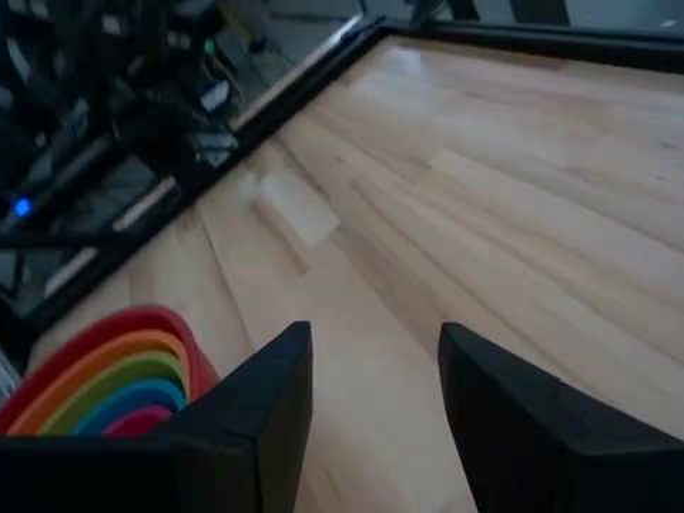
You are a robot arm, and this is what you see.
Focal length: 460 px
(1) Which has more distance from the camera: the surface at [264, 418] or the surface at [593, 265]?
Solution: Probably the surface at [593, 265].
(2) Which has more distance from the camera: the surface at [295, 174] or the surface at [520, 480]?
Solution: Probably the surface at [295, 174].
(3) Give me the depth of the surface at [506, 67].
Solution: 46.1 cm from the camera.
(4) Camera-to-surface at [337, 245] range?
Solution: Roughly 43.0 cm.
